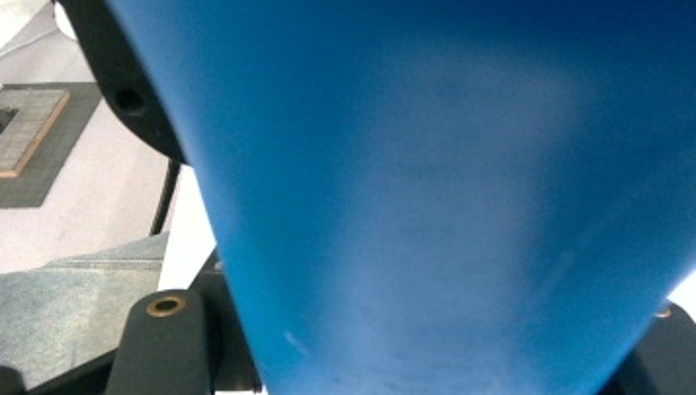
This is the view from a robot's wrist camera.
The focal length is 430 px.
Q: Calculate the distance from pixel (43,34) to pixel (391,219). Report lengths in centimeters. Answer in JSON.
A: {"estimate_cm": 209.5}
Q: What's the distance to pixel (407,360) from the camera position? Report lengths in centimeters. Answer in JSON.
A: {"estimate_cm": 6.0}
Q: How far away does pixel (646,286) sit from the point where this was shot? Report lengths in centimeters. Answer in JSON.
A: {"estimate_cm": 5.2}
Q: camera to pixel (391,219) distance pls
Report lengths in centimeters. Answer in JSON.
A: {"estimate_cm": 4.4}
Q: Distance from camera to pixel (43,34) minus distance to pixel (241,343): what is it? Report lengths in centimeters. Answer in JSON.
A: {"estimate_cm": 156.3}
